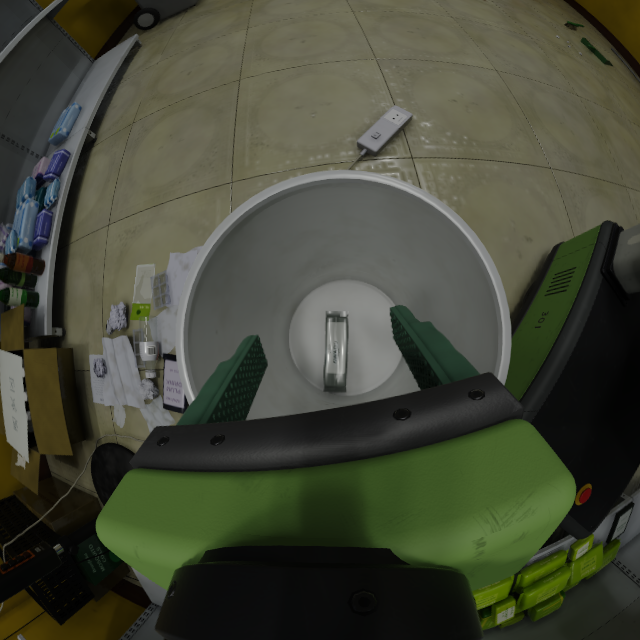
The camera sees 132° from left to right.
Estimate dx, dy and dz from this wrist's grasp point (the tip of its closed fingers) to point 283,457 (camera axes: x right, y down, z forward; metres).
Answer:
(-0.013, 0.021, -0.126)

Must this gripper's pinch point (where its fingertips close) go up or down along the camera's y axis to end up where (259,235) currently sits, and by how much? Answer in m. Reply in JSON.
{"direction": "up", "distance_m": 0.115}

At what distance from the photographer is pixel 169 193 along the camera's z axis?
2.332 ft

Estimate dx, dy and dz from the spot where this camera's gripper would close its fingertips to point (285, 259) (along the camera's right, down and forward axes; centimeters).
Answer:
(-5.8, -10.6, 23.9)

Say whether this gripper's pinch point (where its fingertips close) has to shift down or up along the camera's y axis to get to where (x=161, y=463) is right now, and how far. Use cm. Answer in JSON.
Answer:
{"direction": "down", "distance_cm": 2.8}

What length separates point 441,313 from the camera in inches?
15.29

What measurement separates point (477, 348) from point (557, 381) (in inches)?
7.81

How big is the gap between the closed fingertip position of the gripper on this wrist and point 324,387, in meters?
0.446

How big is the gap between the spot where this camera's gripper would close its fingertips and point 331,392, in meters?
0.457

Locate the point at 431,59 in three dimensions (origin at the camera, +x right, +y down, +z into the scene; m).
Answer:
(0.413, -0.965, 0.646)

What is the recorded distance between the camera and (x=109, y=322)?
660 mm

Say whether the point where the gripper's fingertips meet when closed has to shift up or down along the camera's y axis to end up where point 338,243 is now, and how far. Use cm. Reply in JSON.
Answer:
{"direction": "up", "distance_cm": 13.4}

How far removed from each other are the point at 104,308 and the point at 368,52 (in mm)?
1293

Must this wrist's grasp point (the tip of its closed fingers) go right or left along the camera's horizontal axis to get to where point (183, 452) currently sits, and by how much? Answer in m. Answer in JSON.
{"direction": "left", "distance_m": 0.043}

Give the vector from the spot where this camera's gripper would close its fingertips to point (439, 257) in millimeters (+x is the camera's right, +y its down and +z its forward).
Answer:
(144, -89, 133)

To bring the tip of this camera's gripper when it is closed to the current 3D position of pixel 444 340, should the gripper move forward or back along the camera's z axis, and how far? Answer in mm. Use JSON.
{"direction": "back", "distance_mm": 70}

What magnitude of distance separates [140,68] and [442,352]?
186.0 centimetres

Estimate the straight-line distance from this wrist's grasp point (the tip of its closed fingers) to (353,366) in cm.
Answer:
44.5

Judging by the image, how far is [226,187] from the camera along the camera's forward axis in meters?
0.686

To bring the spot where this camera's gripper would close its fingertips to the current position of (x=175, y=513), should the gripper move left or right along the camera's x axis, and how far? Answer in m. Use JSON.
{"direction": "left", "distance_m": 0.036}
